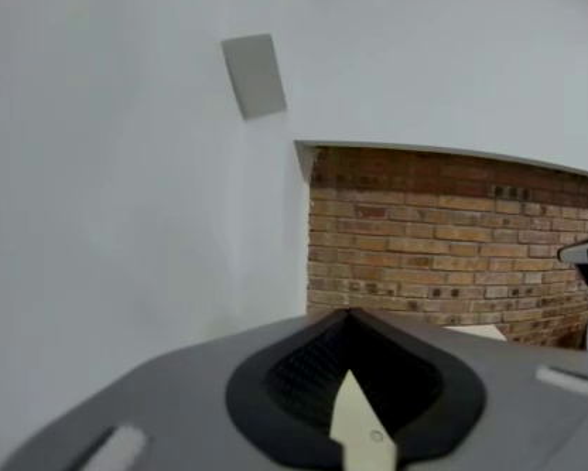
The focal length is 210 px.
Comparing how far pixel (x=403, y=180) and pixel (x=345, y=272) are from the camera, the farther is pixel (x=345, y=272).
As far as I can tell, pixel (x=400, y=285) is 28.6 inches from the camera.
Seen from the camera, pixel (x=293, y=241) lies further off than pixel (x=167, y=289) by about 10.1 inches.
The camera depth at pixel (x=211, y=163) is 21.0 inches.
The distance of pixel (x=400, y=285) from pixel (x=403, y=180) is about 15.6 inches.
The camera is separated from pixel (x=492, y=174) by 21.3 inches.
